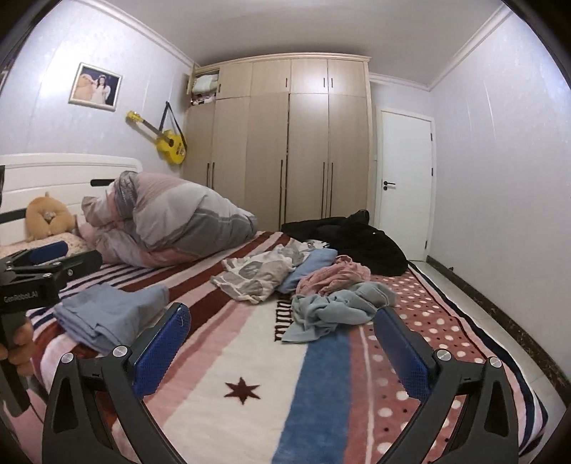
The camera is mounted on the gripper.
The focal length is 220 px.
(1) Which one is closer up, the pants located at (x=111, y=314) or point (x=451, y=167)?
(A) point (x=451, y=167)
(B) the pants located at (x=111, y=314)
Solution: B
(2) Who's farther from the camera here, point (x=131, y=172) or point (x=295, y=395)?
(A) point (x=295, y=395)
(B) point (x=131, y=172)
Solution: B
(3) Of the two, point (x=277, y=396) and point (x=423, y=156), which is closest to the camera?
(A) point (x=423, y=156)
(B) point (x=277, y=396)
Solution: B
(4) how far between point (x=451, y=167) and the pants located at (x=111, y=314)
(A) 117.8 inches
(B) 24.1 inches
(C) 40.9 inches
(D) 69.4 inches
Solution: A
